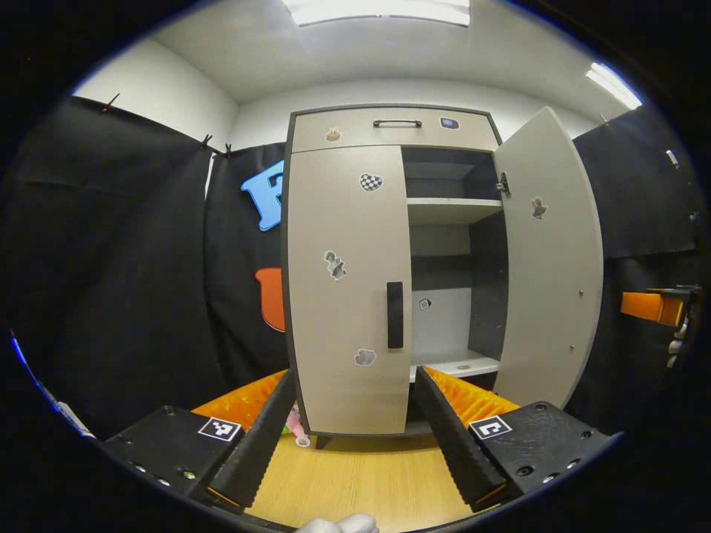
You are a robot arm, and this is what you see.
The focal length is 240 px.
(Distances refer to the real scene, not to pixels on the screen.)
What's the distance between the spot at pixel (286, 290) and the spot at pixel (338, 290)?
0.103 meters

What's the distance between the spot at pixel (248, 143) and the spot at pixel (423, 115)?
1.311 meters

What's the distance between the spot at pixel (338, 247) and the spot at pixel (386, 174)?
0.198 meters

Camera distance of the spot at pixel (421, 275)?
0.701 meters

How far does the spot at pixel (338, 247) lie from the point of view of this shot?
0.455 meters

